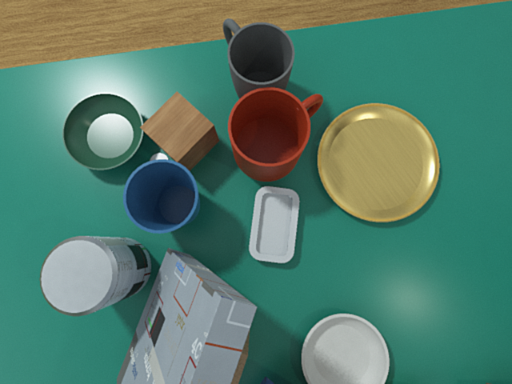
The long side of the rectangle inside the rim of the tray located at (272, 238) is 0.075 metres.
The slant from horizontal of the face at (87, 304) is 1°.
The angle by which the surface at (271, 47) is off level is 87°.
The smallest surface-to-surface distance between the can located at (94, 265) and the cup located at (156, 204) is 0.028 metres.
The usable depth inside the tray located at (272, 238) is 0.008 metres.
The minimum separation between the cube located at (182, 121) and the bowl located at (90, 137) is 0.007 metres.
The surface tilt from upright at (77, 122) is 43°.
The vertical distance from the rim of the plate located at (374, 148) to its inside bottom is 0.010 metres.
